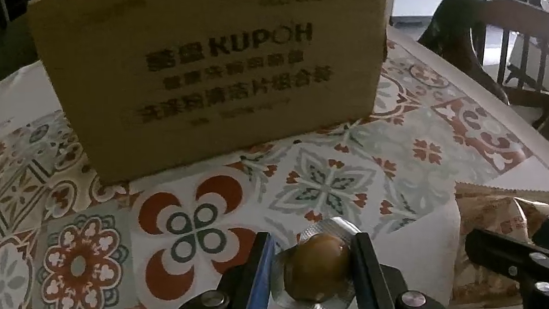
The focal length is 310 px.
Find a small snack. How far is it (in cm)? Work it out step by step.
Pixel: (316, 270)
Opposite edges: (315, 302), (318, 233)
Size in pixels = √((318 - 315)² + (302 - 233)²) = 69 px
Actual size ≈ 2.6 cm
Depth = focal length × actual size / size in pixels = 310 × 2.6 / 69 = 11.7 cm
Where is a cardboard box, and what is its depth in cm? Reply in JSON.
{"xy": [188, 52], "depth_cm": 16.0}
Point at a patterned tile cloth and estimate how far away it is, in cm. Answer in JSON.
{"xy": [68, 252], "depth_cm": 16.1}
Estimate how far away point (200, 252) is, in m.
0.172
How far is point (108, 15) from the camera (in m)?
0.123
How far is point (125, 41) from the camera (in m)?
0.138
